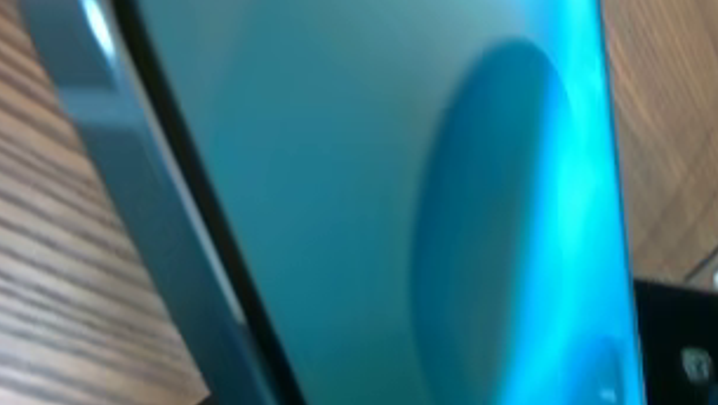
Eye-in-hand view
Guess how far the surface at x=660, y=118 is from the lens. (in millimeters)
Depth: 341 mm.

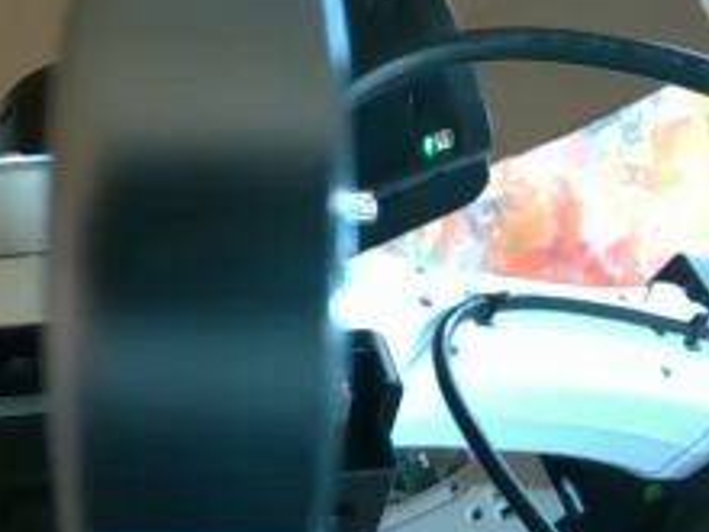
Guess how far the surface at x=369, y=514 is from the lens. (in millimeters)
Depth: 226 mm.

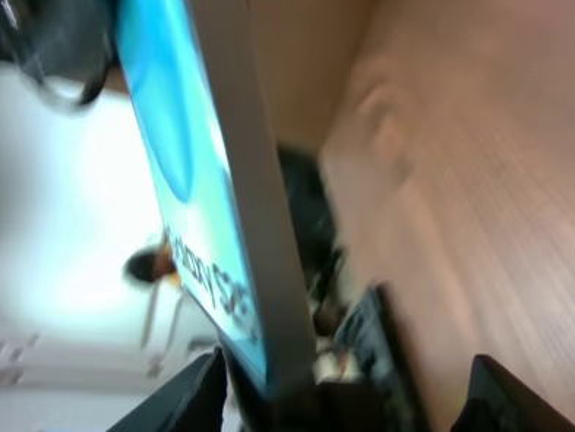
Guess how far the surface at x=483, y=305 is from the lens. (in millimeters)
Depth: 360 mm.

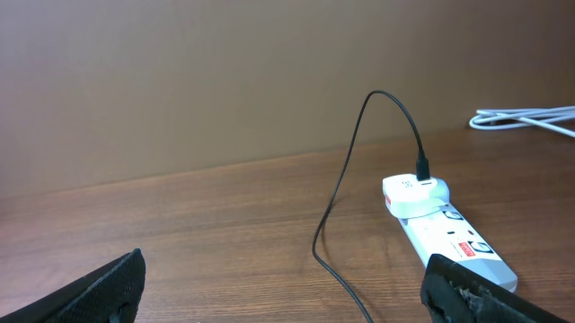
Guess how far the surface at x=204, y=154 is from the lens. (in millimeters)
Depth: 653 mm.

